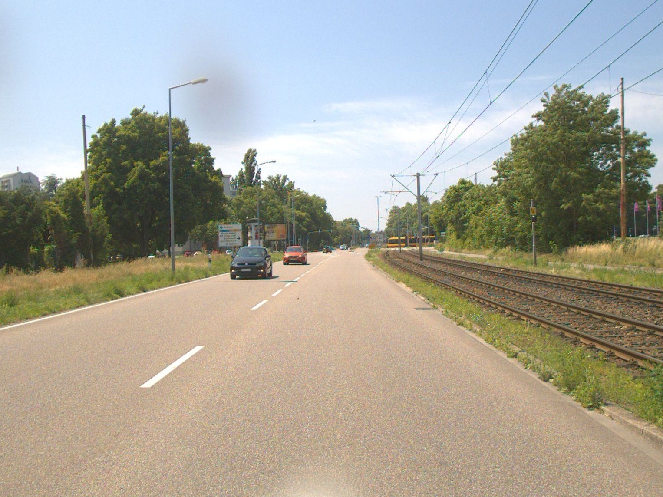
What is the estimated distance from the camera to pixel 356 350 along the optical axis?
33.9ft

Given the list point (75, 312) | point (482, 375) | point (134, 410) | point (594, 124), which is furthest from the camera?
point (594, 124)

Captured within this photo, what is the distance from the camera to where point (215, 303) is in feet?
62.6

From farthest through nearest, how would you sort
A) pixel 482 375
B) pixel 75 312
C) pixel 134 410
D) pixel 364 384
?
1. pixel 75 312
2. pixel 482 375
3. pixel 364 384
4. pixel 134 410

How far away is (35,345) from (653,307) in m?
12.9

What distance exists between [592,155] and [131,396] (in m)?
50.4

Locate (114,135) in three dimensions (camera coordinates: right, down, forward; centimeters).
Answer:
(-2198, -1093, 7137)

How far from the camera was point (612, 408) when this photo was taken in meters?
6.46

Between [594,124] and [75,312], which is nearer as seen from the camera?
[75,312]

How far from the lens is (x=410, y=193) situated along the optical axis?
6166 cm

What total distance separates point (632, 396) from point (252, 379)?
13.4 ft

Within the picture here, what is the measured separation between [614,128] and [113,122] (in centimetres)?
4694

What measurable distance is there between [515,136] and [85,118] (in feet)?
130

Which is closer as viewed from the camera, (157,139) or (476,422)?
(476,422)

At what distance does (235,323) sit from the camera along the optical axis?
13.9 meters

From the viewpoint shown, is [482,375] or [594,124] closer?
[482,375]

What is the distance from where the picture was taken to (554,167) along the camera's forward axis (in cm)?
5304

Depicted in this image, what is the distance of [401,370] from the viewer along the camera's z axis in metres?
8.70

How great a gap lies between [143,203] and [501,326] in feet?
195

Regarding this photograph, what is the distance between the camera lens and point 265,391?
7449 millimetres

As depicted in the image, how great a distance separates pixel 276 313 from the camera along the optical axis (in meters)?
16.1

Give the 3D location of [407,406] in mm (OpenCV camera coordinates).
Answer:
(728, 1444, 6701)

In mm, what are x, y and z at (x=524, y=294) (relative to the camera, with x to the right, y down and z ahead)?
(5638, 1288, 20368)
